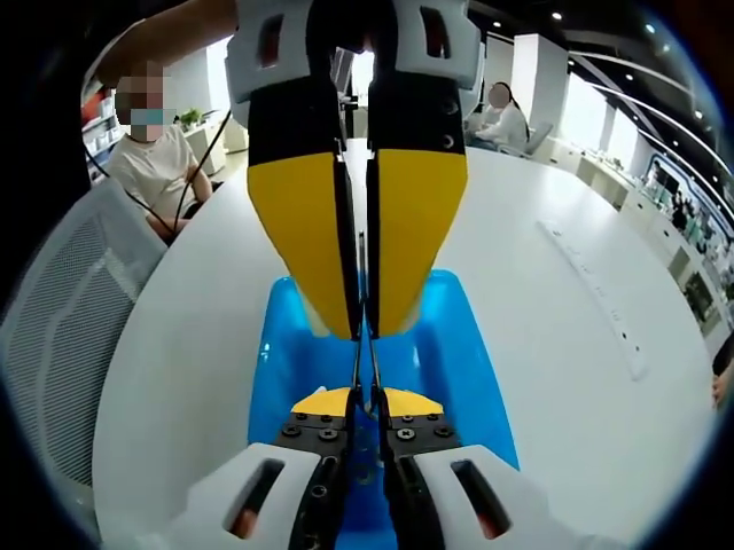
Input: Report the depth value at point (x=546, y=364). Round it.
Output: 0.16 m
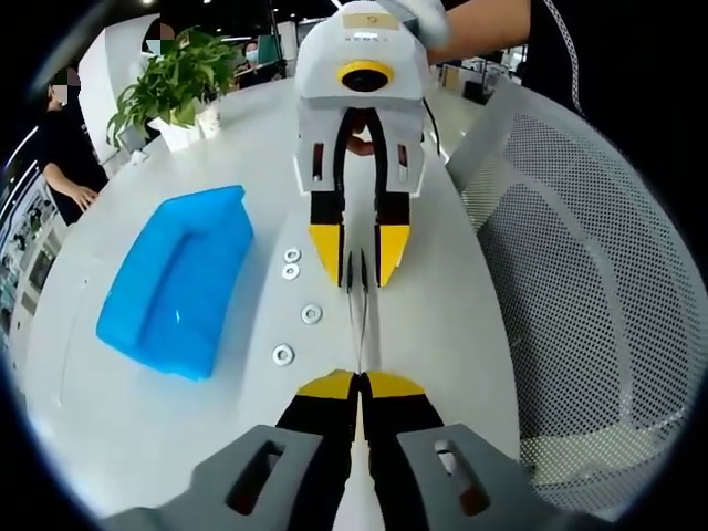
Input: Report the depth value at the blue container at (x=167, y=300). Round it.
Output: 0.17 m
